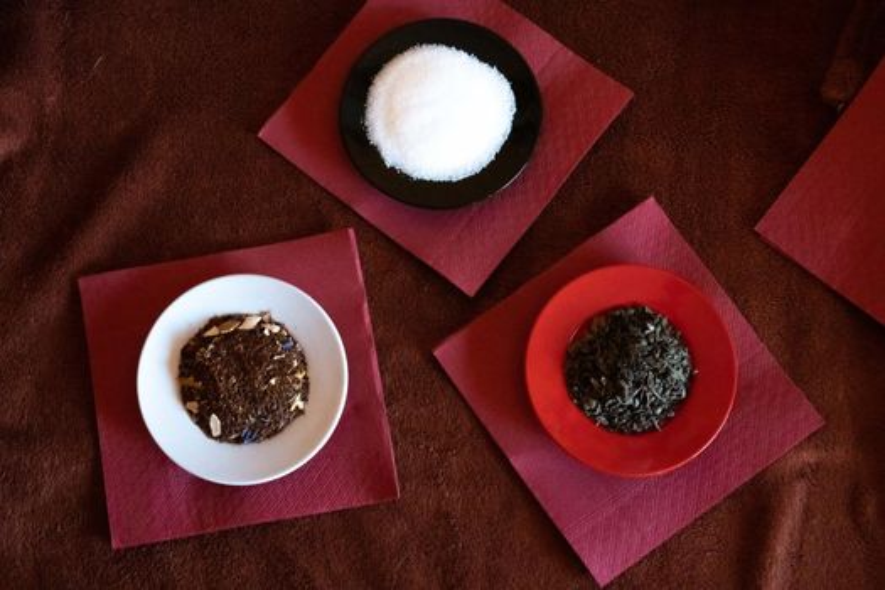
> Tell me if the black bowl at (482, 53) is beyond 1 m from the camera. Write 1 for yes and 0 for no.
0
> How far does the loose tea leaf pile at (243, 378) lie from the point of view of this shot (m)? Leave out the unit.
0.626
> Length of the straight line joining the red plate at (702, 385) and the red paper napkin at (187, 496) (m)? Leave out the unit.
0.241
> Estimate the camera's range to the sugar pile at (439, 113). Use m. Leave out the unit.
0.644
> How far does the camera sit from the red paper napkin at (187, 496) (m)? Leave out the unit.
0.638
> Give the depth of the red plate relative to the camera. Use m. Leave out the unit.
0.629
